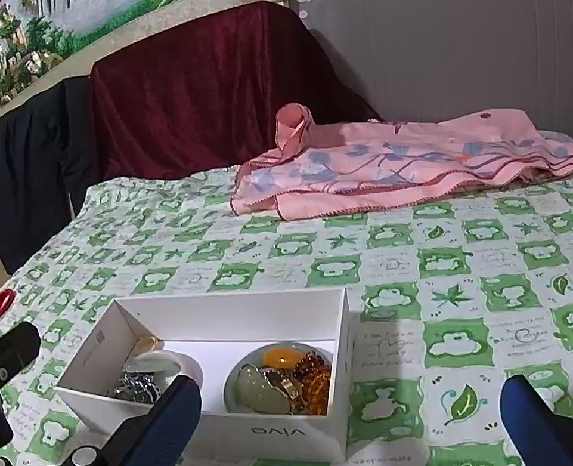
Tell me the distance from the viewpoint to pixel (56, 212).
Around 0.861 m.

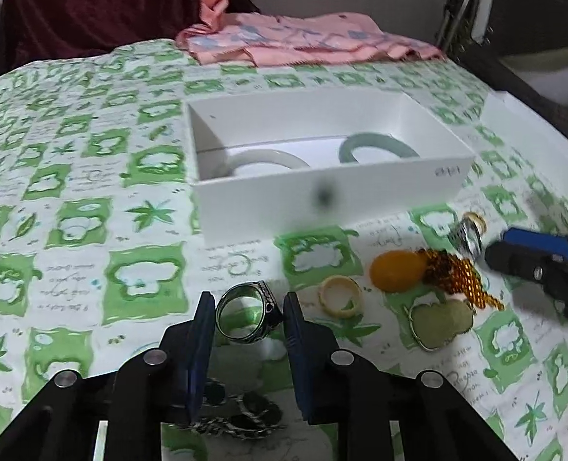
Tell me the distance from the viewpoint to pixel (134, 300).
Around 0.131 m.

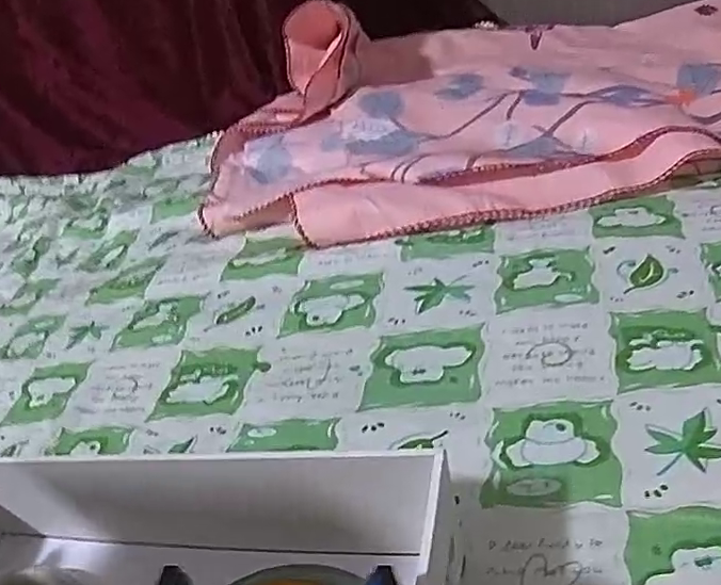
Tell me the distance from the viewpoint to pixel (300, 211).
Around 0.345 m.

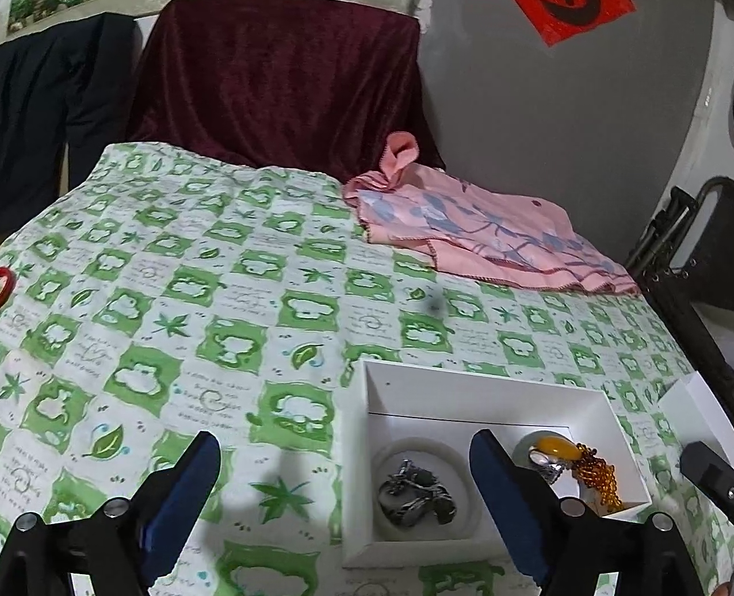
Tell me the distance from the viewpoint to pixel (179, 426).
Around 0.159 m.

